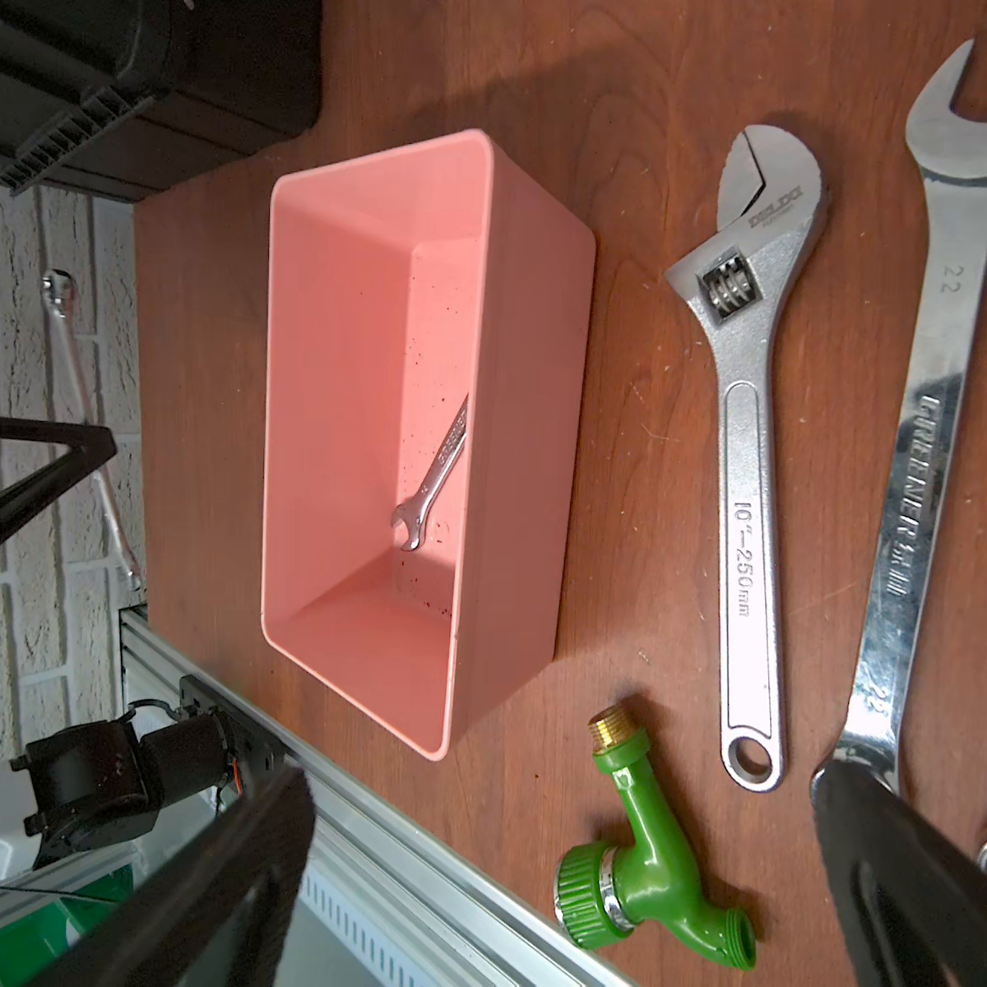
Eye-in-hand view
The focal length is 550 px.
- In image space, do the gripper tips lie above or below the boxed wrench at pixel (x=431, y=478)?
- below
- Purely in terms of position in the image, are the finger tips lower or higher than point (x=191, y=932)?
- higher
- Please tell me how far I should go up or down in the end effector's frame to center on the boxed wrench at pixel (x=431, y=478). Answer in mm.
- down by 57 millimetres
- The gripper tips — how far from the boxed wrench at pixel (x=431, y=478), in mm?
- roughly 263 millimetres
